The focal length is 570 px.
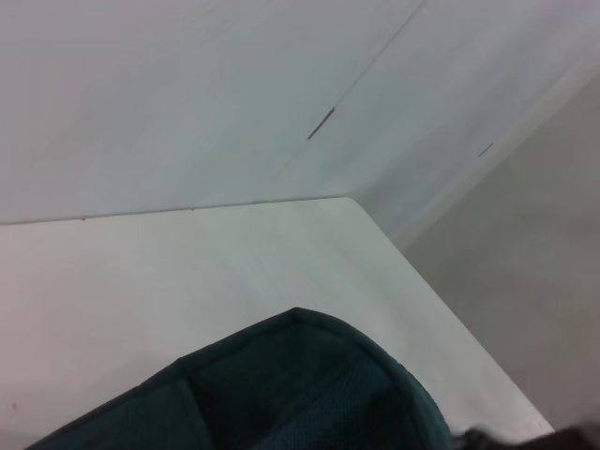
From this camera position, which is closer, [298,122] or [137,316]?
[137,316]

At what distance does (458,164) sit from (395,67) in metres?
0.603

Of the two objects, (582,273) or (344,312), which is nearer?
(344,312)

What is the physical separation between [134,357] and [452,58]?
0.471 meters

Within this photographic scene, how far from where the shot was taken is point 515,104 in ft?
3.303

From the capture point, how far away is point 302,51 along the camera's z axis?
44.2 centimetres

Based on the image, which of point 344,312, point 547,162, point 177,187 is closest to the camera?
point 177,187

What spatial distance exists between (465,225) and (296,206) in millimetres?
903

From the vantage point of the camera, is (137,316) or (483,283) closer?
(137,316)

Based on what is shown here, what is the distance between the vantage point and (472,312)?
1.544m

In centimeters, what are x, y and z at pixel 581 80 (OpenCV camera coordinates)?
(60.5, -31.1, 121.4)

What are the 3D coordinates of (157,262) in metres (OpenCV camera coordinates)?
(-0.116, 0.030, 0.483)

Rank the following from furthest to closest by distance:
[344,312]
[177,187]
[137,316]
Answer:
1. [344,312]
2. [177,187]
3. [137,316]

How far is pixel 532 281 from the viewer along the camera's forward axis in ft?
4.761

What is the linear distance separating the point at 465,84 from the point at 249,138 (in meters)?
0.371

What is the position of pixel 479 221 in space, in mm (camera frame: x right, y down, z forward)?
(481, -16, 1490)

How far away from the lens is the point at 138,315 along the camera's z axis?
1.410ft

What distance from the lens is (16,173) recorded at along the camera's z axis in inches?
14.33

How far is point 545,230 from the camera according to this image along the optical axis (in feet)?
4.635

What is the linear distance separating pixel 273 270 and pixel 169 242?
0.126 m

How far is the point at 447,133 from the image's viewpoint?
89.4cm

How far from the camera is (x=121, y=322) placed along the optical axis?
1.360ft

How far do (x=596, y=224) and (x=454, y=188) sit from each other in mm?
352
